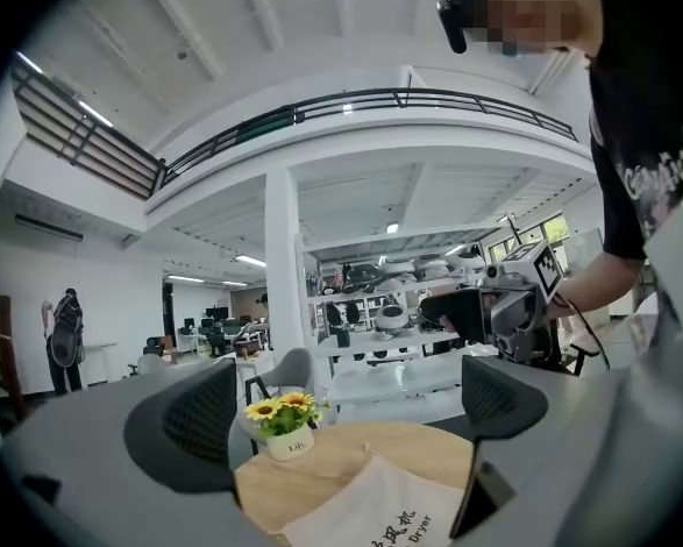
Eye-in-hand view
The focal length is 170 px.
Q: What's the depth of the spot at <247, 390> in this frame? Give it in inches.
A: 40.0in.
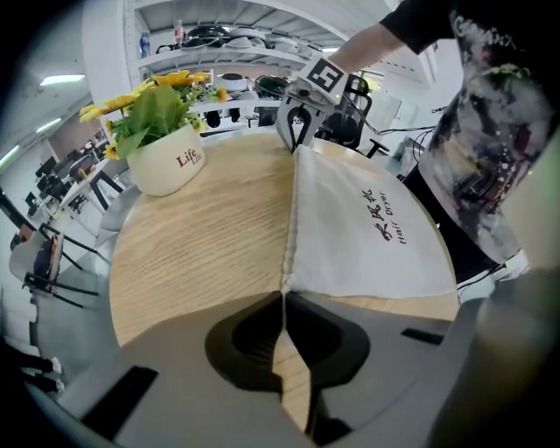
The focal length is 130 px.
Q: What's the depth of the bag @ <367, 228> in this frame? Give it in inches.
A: 6.1in.
